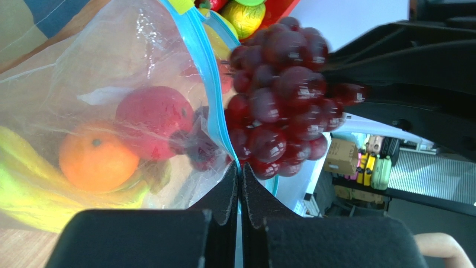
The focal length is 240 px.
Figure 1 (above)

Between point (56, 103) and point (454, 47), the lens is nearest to point (454, 47).
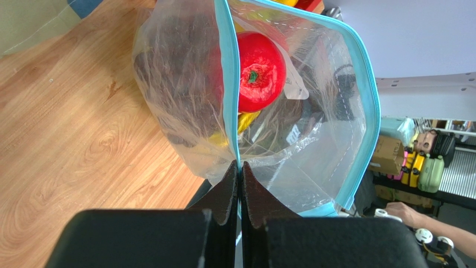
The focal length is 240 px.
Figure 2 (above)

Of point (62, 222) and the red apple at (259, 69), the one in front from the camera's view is the red apple at (259, 69).
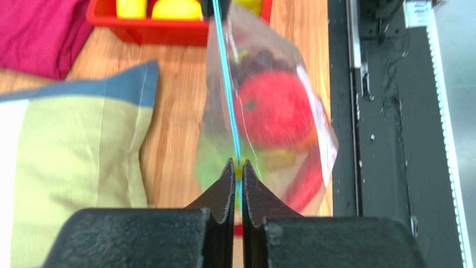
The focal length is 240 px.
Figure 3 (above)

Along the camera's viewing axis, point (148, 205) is 0.36 m out.
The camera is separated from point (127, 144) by 0.34 m.
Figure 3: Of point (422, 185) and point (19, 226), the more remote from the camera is point (422, 185).
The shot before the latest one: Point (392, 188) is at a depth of 3.72 m.
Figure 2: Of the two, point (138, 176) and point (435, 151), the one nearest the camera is point (138, 176).
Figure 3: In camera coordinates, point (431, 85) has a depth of 0.36 m.
